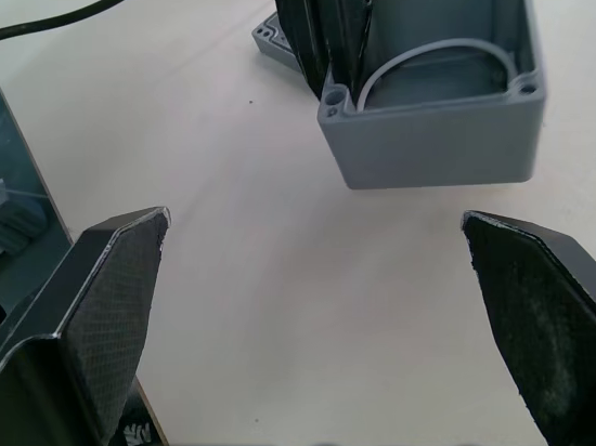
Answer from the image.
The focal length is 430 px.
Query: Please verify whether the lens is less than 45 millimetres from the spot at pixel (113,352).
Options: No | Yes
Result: No
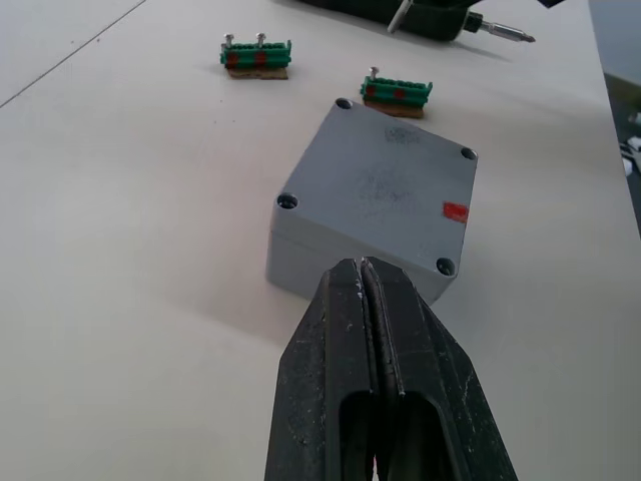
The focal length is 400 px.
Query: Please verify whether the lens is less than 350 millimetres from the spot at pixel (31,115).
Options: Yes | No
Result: Yes
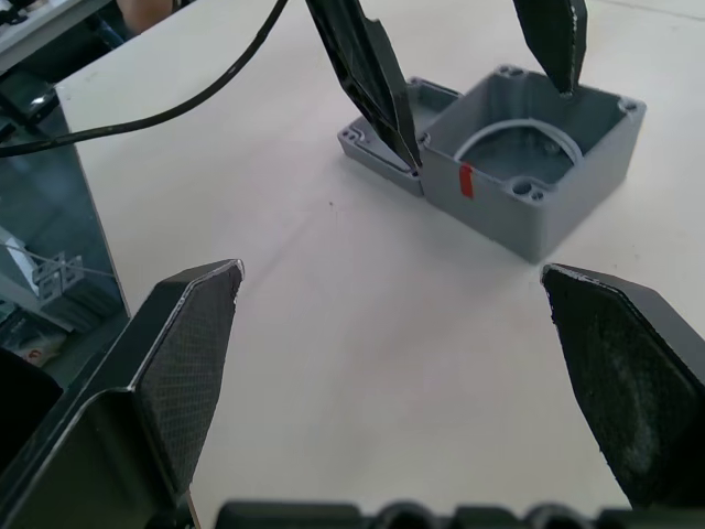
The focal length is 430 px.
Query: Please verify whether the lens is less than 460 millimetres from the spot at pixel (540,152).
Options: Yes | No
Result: Yes
